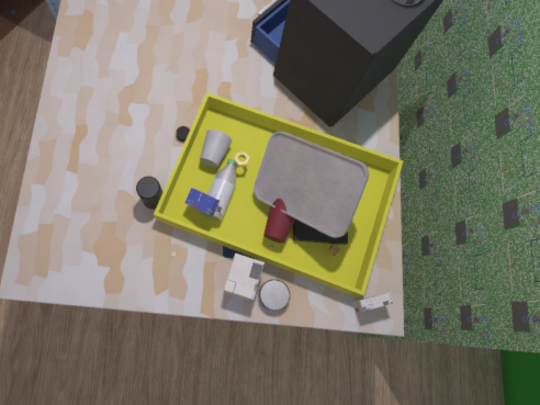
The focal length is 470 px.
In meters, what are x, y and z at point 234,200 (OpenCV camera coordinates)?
(-0.106, -0.006, 1.367)

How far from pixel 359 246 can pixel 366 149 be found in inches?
10.89

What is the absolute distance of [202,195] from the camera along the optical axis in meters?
1.266

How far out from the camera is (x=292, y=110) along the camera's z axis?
4.800 ft

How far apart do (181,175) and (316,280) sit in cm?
49.1

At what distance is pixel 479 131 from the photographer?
132.4cm

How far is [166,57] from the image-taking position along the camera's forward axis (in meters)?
1.463

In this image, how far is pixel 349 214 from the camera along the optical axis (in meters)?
1.193

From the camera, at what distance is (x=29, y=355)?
6.642ft

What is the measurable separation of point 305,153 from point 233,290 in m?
0.408

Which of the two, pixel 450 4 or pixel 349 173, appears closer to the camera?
pixel 349 173

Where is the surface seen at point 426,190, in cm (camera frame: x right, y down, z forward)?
(51.3, -4.1, 162.5)

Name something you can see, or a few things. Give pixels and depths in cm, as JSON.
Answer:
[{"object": "box", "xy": [244, 277], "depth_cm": 122.7}]

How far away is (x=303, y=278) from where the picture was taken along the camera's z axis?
1.336 m

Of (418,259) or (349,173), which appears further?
(418,259)

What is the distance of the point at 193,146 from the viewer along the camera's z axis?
1394mm

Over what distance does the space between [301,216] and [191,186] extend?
0.339 metres
